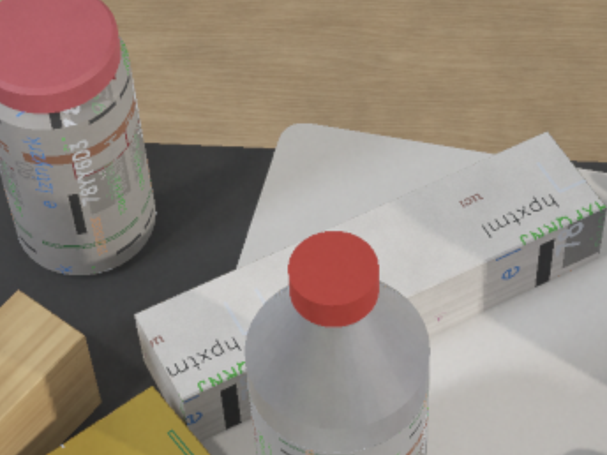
Distance, the block at (6, 395) to the box at (422, 253)?
A. 7.1 in
B. 11.8 in
C. 4.3 in
A
Where along the depth axis is the block at (6, 395), counting from the camera?
A. 2.9 in
B. 13.1 in
C. 6.1 in
D. 28.0 in
D
Estimate the distance from the camera to the box at (422, 253).
A. 30.0 in
B. 65.7 in
A
The spot at pixel (500, 221) and the spot at pixel (179, 7): which one is nearer to the camera?
A. the spot at pixel (179, 7)
B. the spot at pixel (500, 221)
B
